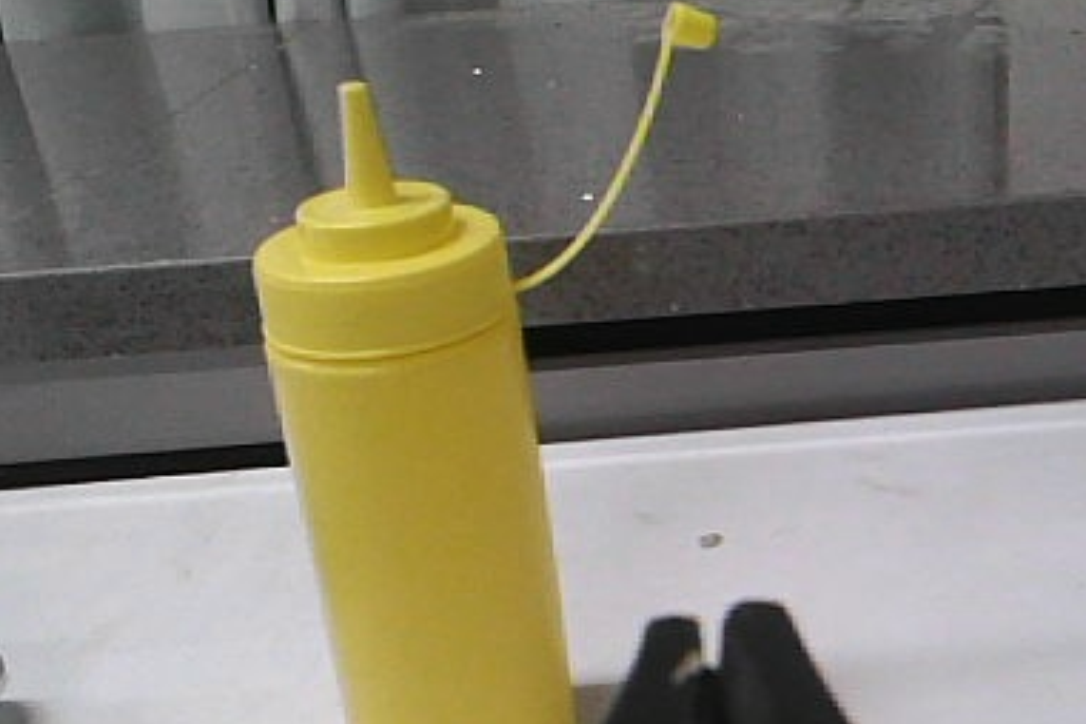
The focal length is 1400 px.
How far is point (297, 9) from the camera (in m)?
1.134
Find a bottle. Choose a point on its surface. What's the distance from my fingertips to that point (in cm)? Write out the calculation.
Where the fingertips would meet: at (750, 717), depth ≈ 11.7 cm
Bottle: at (391, 320), depth ≈ 32.5 cm
Ahead = object depth - fingertip depth = 32.5 - 11.7 = 20.8 cm
Right of the fingertips ≈ -7.8 cm
Down from the fingertips ≈ -3.5 cm
Total distance = √(ahead² + right² + down²) = √(20.8² + (-7.8)² + (-3.5)²) = 22.5 cm
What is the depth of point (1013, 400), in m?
0.606
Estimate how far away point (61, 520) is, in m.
0.580
